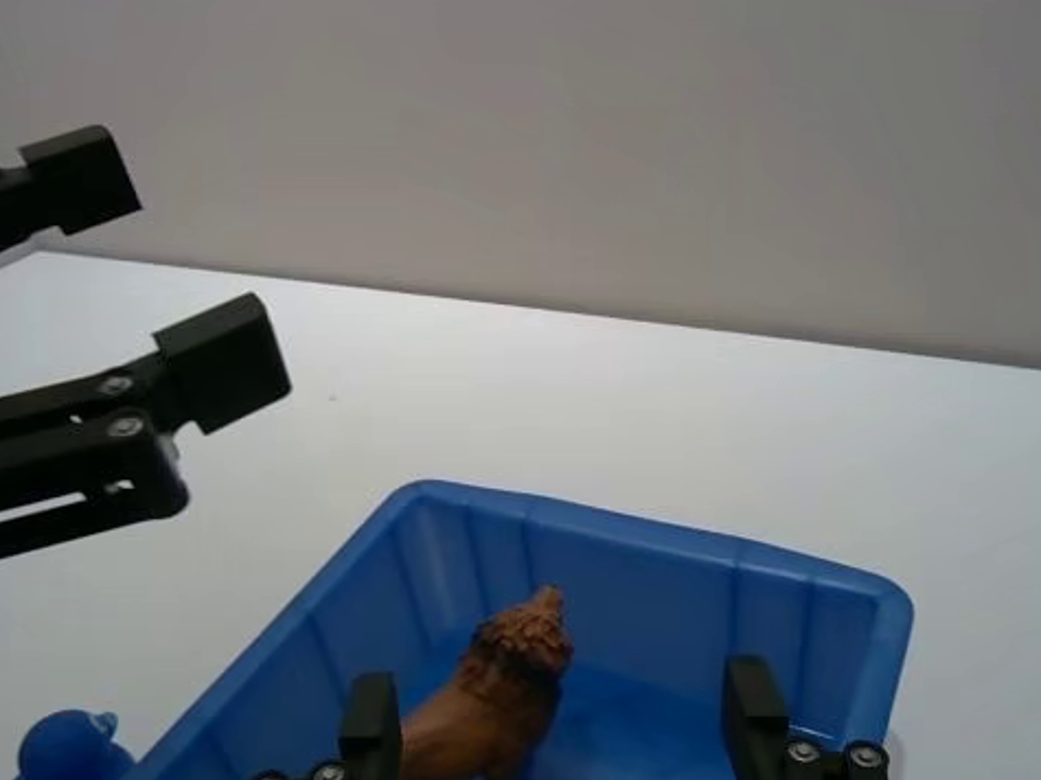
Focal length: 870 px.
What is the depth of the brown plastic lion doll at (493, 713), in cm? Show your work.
True size ~ 3.6 cm
Edges: (438, 690), (547, 736)
Apparent size = sqrt((547 - 438)**2 + (736 - 690)**2) = 118 px
Distance = focal length * true size / apparent size = 870 * 3.6 / 118 = 26.5 cm
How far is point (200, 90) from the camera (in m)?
0.61
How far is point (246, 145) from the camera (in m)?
0.62
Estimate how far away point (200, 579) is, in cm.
40.2
